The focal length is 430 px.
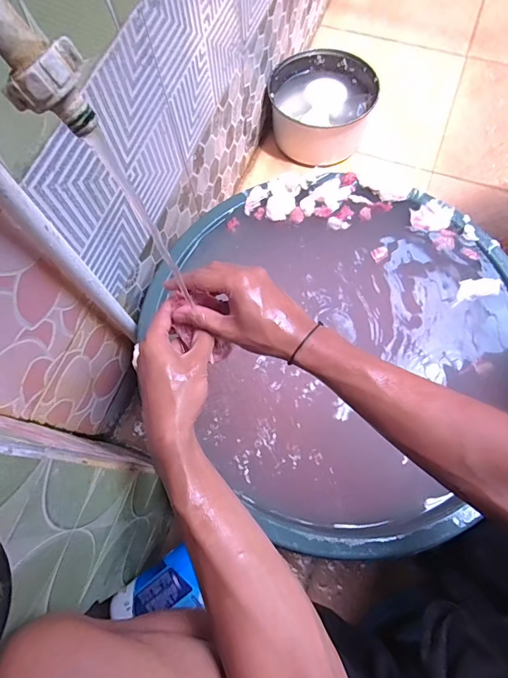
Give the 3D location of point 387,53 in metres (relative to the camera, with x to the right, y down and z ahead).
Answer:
(0.334, -0.714, 1.067)

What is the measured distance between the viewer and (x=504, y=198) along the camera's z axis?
87.3 centimetres

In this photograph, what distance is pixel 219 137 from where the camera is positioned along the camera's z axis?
759 millimetres

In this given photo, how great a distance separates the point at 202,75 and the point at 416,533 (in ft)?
2.23

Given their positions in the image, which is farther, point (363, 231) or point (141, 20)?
point (363, 231)

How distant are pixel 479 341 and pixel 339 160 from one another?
537 millimetres

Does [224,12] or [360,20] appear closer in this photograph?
[224,12]

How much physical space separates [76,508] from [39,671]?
0.395ft

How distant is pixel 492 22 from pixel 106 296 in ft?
3.92

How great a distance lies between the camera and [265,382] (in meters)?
0.58

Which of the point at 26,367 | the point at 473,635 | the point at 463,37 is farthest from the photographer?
the point at 463,37

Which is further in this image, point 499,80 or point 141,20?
point 499,80

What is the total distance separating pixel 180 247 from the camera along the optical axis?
65.9 cm

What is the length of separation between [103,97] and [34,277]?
0.655ft

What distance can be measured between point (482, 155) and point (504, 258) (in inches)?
18.62

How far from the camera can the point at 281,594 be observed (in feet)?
1.10

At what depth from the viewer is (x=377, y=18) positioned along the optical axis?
45.03 inches

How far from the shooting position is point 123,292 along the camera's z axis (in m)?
0.62

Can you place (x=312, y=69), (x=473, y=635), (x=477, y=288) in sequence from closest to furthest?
(x=473, y=635), (x=477, y=288), (x=312, y=69)

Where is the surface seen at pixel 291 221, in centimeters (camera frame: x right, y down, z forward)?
(5.7, -18.2, 66.0)

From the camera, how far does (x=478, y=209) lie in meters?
0.87

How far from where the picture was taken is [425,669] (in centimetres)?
38.6

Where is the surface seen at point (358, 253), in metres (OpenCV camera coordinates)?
(0.156, -0.127, 0.634)
